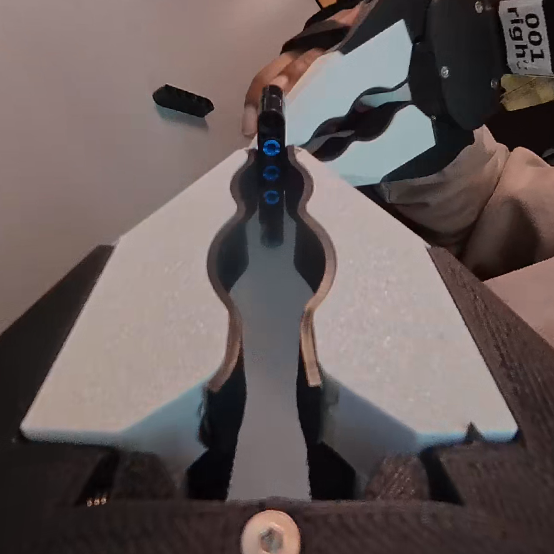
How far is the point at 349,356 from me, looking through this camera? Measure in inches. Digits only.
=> 3.0
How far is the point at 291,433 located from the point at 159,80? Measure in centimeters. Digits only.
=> 17.3
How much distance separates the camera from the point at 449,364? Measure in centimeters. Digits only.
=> 7.6
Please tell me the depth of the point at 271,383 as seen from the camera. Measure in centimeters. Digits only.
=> 22.3
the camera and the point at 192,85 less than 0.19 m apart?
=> No
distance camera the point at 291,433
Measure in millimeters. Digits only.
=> 223
